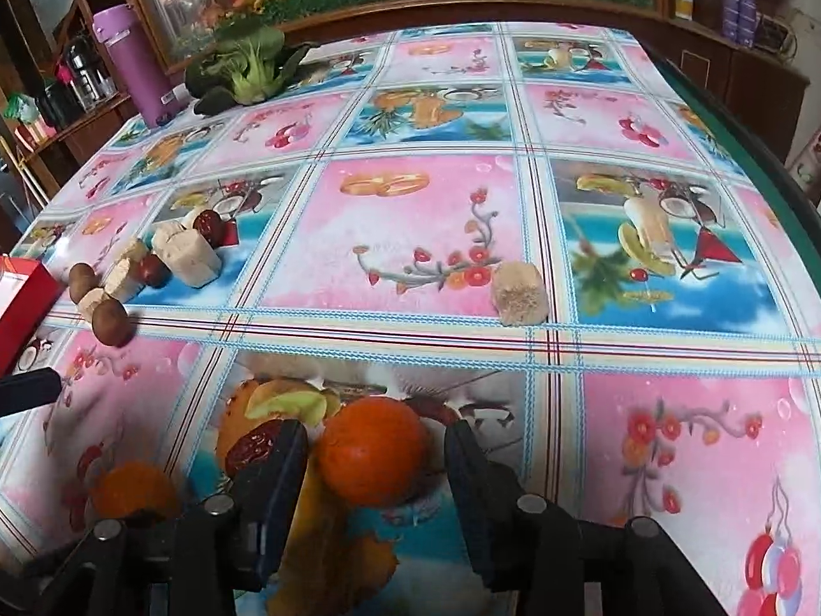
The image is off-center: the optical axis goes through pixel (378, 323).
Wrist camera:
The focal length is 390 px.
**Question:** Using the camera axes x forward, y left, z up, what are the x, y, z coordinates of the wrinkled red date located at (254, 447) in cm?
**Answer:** [12.3, 4.1, -4.0]

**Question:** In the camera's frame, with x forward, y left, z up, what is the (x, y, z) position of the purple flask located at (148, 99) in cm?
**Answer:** [43.9, 33.8, 33.9]

